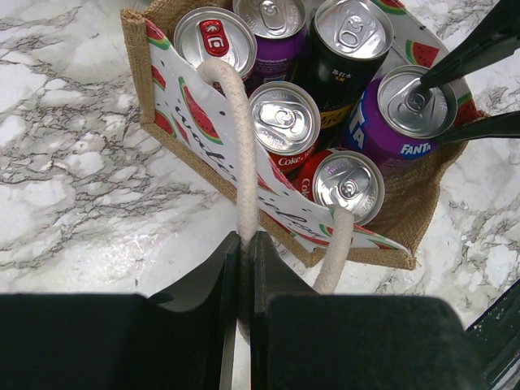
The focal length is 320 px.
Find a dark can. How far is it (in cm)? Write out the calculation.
Position in the image: (351, 32)
Edges: (309, 42), (370, 80)
Size in the image = √((370 − 309)² + (80 − 42)²) = 72 px
Actual size ≈ 4.8 cm
Distance from the camera = focal length × actual size ÷ size in the image = 320 × 4.8 ÷ 72 = 21.3 cm
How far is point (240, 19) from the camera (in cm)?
20.1
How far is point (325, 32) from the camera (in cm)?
20.2
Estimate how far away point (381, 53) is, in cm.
20.6
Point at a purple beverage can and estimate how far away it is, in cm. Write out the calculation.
Position in the image: (392, 125)
Edges: (364, 93), (431, 139)
Size in the image = √((431 − 364)² + (139 − 93)²) = 81 px
Actual size ≈ 5.3 cm
Distance from the camera = focal length × actual size ÷ size in the image = 320 × 5.3 ÷ 81 = 20.9 cm
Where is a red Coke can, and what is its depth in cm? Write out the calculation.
Position in the image: (286, 114)
Edges: (262, 85), (310, 157)
Size in the image = √((310 − 262)² + (157 − 85)²) = 87 px
Actual size ≈ 5.9 cm
Distance from the camera = focal length × actual size ÷ size in the image = 320 × 5.9 ÷ 87 = 21.7 cm
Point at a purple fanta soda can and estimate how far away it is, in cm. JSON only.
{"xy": [275, 20], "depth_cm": 22.8}
